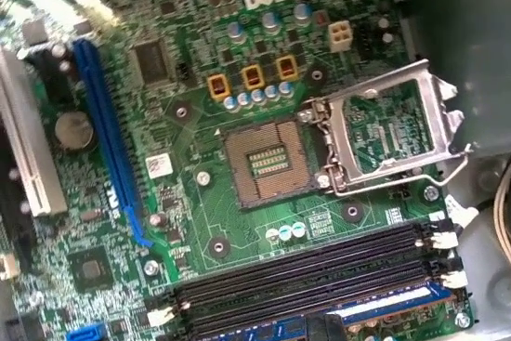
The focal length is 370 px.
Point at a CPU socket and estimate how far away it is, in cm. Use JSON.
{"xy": [268, 162], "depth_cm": 19.8}
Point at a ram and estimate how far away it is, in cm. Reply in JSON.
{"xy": [243, 339], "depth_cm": 18.0}
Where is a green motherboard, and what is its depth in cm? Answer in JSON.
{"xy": [213, 217], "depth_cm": 20.1}
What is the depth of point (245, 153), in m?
0.20
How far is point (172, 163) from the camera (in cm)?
19.9
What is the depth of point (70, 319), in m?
0.20
